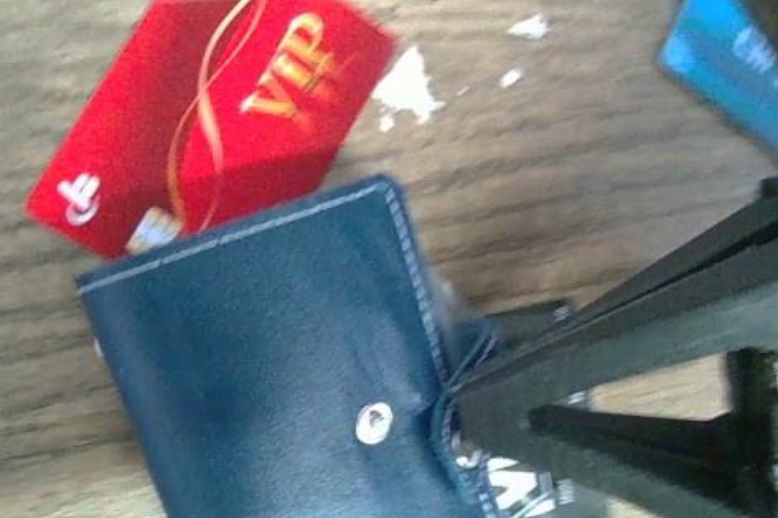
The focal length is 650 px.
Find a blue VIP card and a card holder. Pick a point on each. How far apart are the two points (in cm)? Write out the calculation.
Blue VIP card: pixel (716, 50), depth ≈ 19.5 cm
Card holder: pixel (287, 350), depth ≈ 13.7 cm
Offset in the image plane ≈ 15.4 cm
Depth offset = 19.5 - 13.7 = 5.8 cm
Total distance = √(offset in the image plane² + depth offset²) = √(15.4² + 5.8²) = 16.5 cm
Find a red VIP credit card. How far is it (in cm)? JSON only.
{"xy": [224, 108], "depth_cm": 15.3}
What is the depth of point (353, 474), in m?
0.14
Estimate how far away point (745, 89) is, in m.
0.20
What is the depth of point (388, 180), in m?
0.14
